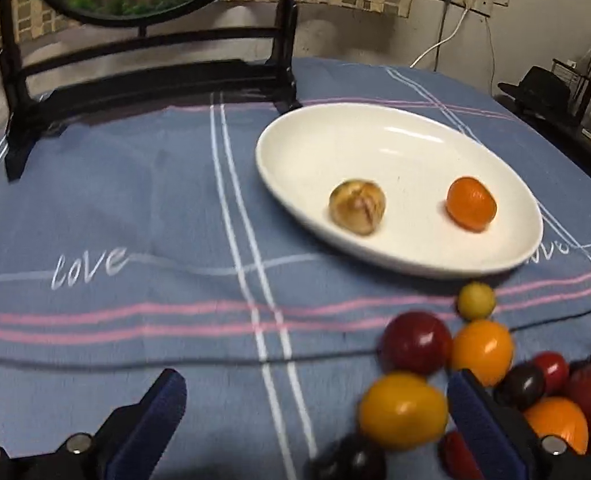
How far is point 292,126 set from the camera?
32.8 cm

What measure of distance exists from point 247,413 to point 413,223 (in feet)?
0.62

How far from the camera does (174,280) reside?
20.5cm

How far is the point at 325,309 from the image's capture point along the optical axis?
20.7 cm

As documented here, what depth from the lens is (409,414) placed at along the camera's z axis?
0.432 ft

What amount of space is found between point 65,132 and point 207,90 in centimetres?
18.8

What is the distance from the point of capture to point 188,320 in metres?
0.19

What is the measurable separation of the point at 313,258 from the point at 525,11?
146.0 centimetres

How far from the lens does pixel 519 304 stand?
0.22m

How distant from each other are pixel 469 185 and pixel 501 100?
4.201ft

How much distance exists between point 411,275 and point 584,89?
159.2 centimetres

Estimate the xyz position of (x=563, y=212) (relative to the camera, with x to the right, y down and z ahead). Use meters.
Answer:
(0.299, -0.039, 0.312)

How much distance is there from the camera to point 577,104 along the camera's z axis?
111.7cm

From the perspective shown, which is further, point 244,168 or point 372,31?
point 372,31

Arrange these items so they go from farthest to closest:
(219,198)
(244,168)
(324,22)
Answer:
(324,22)
(244,168)
(219,198)

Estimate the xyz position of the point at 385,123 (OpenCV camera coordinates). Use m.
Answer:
(0.098, -0.132, 0.371)

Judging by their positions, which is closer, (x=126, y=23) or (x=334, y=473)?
(x=334, y=473)

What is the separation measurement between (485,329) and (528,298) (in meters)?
0.09

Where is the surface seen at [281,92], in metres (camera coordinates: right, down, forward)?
(-0.019, -0.182, 0.410)

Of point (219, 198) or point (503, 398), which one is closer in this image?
point (503, 398)

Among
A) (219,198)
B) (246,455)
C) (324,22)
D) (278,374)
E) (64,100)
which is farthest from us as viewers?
(324,22)

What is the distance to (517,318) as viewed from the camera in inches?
8.25

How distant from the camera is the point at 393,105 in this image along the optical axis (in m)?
0.44
